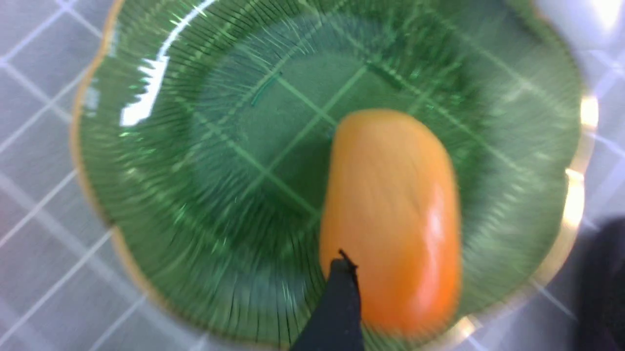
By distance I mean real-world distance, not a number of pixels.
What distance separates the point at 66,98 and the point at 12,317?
0.118 meters

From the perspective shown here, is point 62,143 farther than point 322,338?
Yes

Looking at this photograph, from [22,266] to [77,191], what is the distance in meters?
0.046

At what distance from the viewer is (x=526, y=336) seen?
23.5cm

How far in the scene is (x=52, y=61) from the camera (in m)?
0.253

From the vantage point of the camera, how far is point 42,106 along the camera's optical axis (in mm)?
245

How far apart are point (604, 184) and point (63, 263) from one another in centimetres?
30.7

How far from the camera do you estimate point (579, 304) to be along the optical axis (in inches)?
9.37

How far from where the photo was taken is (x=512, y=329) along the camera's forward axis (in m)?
0.236

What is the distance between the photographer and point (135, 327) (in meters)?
0.220

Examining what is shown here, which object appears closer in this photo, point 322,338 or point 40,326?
point 322,338

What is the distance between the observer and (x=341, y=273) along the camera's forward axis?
0.342 ft

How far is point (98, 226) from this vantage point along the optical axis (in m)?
0.230

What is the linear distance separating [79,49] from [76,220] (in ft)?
0.328

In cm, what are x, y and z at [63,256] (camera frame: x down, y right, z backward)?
(3.9, -12.9, -22.7)

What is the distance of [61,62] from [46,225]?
0.094 meters

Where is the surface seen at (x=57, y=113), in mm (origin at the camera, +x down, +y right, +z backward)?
(-37, -142, -244)

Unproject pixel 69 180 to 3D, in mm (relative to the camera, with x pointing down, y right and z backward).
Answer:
(0, -131, -235)

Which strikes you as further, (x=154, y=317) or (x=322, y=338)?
(x=154, y=317)

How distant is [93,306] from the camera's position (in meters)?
0.221

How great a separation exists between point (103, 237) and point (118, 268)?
0.060ft
